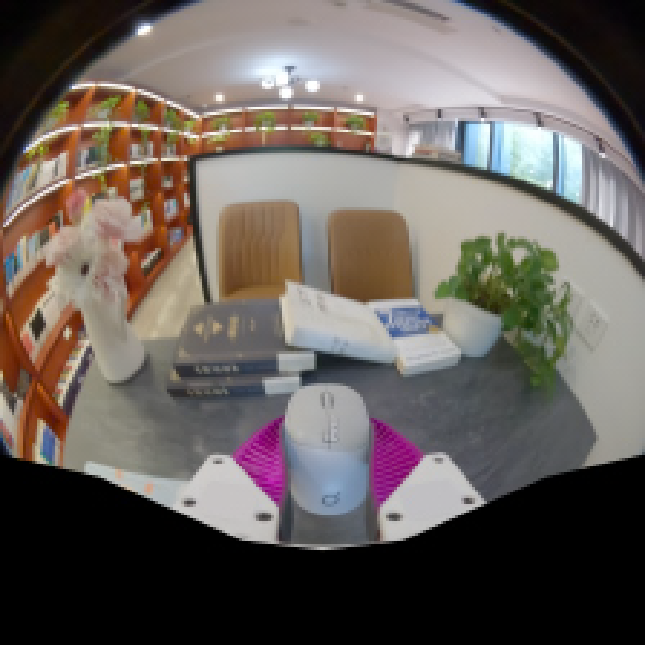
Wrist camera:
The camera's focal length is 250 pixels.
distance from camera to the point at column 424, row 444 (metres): 0.33
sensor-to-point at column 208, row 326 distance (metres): 0.43
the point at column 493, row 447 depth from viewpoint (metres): 0.31
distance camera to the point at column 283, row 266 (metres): 1.21
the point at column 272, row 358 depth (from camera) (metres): 0.39
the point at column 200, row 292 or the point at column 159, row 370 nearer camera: point at column 159, row 370
